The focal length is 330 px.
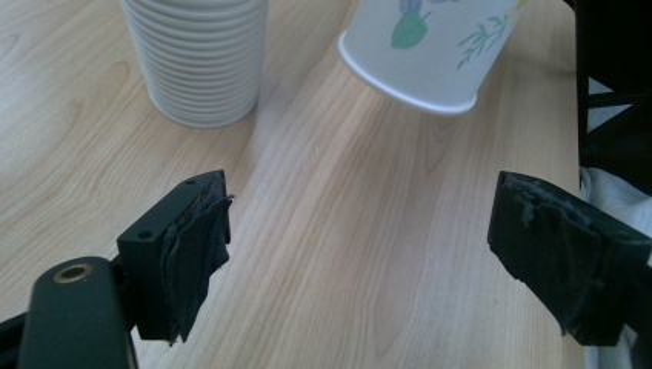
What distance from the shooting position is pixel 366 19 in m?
0.137

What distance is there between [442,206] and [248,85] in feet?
0.497

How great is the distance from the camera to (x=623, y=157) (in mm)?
327

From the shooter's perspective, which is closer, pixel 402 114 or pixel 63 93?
pixel 63 93

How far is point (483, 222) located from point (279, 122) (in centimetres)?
15.9

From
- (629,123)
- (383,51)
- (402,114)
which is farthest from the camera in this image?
(629,123)

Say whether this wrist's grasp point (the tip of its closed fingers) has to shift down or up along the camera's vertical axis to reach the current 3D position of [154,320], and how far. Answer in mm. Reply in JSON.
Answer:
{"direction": "down", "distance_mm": 22}

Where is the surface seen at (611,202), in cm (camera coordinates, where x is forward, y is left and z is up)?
(27.6, -23.8, -1.4)

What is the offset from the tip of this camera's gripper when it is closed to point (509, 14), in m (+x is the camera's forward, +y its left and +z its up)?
(0.007, -0.056, 0.063)

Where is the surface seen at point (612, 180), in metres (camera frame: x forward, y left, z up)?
(0.304, -0.263, 0.004)

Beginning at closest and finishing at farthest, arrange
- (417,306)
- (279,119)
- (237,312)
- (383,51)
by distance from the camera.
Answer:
(383,51) < (237,312) < (417,306) < (279,119)

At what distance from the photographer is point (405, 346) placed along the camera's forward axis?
0.598ft

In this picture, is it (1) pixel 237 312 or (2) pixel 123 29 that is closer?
(1) pixel 237 312

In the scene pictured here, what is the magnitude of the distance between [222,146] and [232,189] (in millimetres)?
31

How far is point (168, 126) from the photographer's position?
0.209 m

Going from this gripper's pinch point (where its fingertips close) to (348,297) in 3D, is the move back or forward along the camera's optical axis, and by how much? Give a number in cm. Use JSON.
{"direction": "forward", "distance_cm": 7.6}

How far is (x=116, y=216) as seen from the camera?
0.178 m

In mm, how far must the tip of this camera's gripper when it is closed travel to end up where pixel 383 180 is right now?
122

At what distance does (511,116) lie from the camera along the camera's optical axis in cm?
29.4

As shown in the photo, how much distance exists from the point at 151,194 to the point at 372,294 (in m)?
0.138

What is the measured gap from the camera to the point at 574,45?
0.380 m

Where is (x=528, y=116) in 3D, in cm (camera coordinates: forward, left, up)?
(30.0, -18.3, 6.2)

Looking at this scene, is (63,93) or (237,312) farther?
(63,93)

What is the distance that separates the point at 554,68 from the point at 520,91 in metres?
0.072

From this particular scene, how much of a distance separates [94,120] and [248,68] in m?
0.099

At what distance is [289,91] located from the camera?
246mm

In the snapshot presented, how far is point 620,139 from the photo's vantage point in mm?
338
